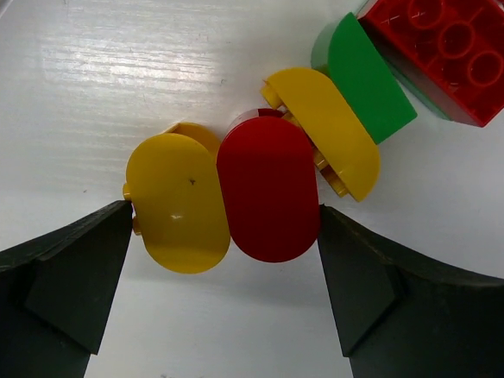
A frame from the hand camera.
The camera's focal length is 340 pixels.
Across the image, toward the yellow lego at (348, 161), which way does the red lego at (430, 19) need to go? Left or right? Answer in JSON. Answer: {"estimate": "left"}
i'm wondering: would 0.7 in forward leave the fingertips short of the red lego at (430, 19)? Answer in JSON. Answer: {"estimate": true}
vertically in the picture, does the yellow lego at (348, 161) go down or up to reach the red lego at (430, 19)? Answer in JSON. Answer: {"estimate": "up"}
